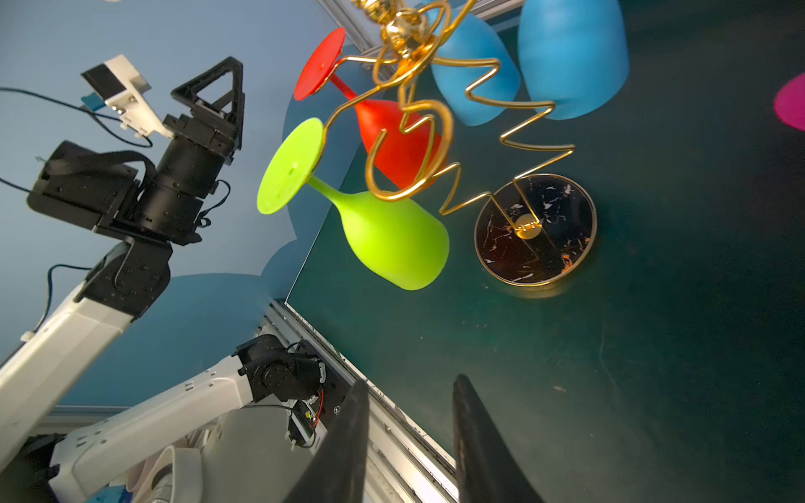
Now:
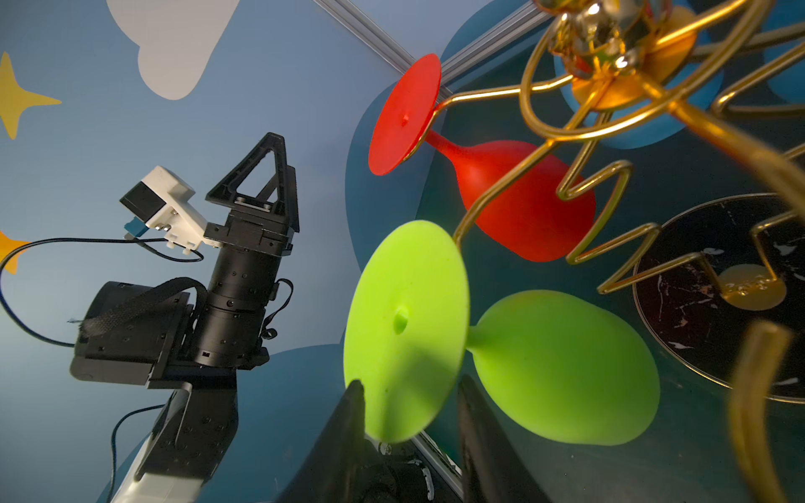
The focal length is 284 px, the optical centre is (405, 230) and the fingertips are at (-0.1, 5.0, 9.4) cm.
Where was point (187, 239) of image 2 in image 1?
[141, 125]
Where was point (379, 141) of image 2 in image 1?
[303, 78]
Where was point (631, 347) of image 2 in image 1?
[433, 228]
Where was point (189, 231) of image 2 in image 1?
[144, 118]
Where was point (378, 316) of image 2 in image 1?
[281, 172]
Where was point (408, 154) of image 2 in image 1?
[318, 88]
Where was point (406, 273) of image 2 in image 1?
[299, 146]
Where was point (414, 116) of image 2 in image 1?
[326, 65]
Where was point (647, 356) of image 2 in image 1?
[443, 237]
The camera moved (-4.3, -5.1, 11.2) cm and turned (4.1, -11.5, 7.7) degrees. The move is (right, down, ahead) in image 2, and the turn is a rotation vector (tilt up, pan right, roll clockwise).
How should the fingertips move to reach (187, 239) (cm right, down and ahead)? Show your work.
Same point in image 1: (141, 125)
Lens distortion: small, but non-square pixels can throw off triangulation
Depth ≈ 26.0 cm
Right of the camera = (x - centre x) * depth / focal length = (187 - 405) * 26.0 / 284 = -20.0 cm
Down from the camera = (y - centre y) * depth / focal length = (239 - 230) * 26.0 / 284 = 0.8 cm
Offset = (right, down, depth) - fingertips = (-20.0, 0.8, 26.0) - (-0.1, 5.0, 9.4) = (-19.9, -4.2, 16.6) cm
Between the fingers? no
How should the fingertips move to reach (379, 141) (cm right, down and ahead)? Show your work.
Same point in image 1: (303, 78)
Lens distortion: small
Corrected for the turn = (303, 78) rotated by (-4.1, 11.5, -7.7) degrees = (350, 120)
Shift in x = 350 - 379 = -29 px
Pixels from centre = 350 - 405 = -55 px
Depth = (focal length * move right - pixels from centre * move ahead) / shift = (284 * (-4.3) - (-55) * 11.2) / (-29) = (-1221.2 - (-616)) / (-29) = -605.2 / (-29) = 20.9 cm
Right of the camera ≈ -1.9 cm
Down from the camera ≈ -6.1 cm
Offset = (right, down, depth) - fingertips = (-1.9, -6.1, 20.9) - (-0.1, 5.0, 9.4) = (-1.8, -11.1, 11.5) cm
Between the fingers? no
